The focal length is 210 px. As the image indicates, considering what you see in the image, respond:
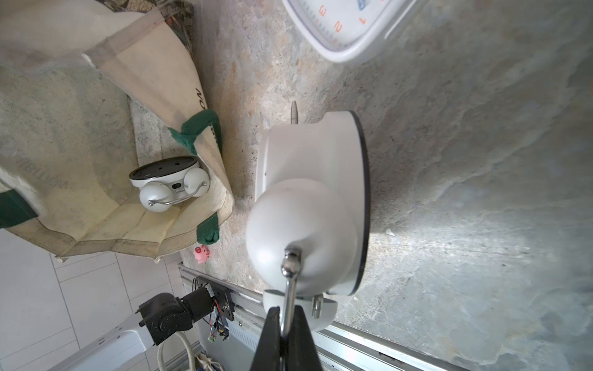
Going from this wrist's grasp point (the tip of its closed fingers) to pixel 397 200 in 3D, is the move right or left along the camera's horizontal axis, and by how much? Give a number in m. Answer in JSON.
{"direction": "right", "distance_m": 0.086}

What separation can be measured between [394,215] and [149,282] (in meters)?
0.839

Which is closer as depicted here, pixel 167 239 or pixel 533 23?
pixel 533 23

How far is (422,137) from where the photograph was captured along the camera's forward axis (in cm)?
14.3

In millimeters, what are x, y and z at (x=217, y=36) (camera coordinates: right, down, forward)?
(-98, -202, 286)

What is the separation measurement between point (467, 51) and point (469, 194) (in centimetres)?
7.8

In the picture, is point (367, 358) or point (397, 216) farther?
point (367, 358)

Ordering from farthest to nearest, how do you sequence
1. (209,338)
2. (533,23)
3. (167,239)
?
(209,338) > (167,239) > (533,23)

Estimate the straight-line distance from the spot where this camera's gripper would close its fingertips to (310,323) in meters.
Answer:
0.045

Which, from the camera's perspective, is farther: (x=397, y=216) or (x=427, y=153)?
(x=397, y=216)

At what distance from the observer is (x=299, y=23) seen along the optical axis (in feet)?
0.473

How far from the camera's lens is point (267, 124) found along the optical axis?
256 millimetres

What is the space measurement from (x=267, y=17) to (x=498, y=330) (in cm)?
31.2

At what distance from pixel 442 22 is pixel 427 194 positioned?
99mm

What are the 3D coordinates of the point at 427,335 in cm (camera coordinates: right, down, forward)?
(11.4, 10.8, 17.0)

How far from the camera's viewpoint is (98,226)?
36.5 centimetres

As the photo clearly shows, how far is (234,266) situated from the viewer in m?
0.419

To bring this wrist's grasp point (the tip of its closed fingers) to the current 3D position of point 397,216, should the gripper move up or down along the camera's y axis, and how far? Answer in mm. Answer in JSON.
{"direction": "up", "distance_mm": 34}

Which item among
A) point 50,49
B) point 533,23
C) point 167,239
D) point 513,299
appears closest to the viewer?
point 533,23

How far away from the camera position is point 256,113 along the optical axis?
26.5cm

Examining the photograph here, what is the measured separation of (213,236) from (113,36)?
0.237 m

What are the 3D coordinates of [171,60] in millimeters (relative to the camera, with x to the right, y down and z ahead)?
(-137, -145, 242)

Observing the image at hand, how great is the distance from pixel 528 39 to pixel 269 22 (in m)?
0.203

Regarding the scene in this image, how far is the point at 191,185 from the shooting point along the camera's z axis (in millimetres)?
363

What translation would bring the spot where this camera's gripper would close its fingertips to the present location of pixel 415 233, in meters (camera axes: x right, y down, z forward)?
(0.097, -0.022, 0.065)

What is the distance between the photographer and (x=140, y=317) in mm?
418

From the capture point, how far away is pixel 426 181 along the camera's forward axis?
0.147 meters
